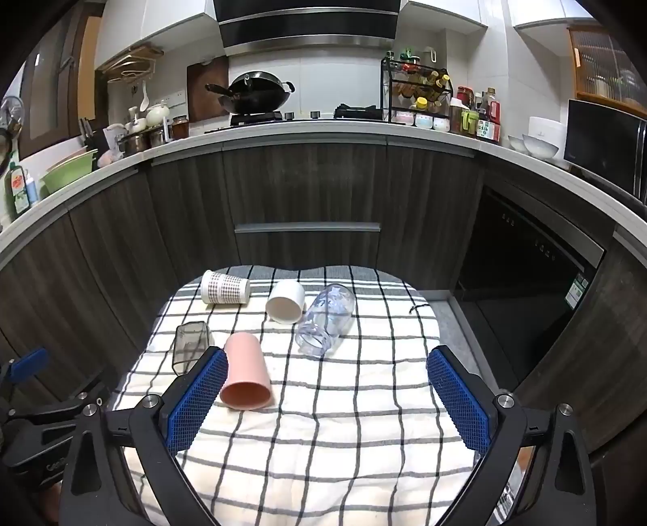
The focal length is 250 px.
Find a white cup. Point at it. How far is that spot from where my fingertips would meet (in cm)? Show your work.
Where the fingertips would meet: pixel (329, 346), depth ≈ 12.9 cm
White cup: pixel (284, 306), depth ≈ 44.0 cm
Ahead = object depth − fingertip depth = 44.0 − 12.9 = 31.1 cm
Right of the fingertips ≈ -7.9 cm
Down from the fingertips ≈ 1.4 cm
Total distance = √(ahead² + right² + down²) = √(31.1² + (-7.9)² + 1.4²) = 32.1 cm
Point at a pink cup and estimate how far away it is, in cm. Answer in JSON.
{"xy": [246, 389], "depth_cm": 33.2}
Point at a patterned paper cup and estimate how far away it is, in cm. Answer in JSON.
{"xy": [216, 287], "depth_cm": 46.9}
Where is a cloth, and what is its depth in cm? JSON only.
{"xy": [356, 441], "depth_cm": 28.1}
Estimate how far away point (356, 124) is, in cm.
71.0
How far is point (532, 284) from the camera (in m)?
0.550
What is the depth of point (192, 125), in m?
1.125
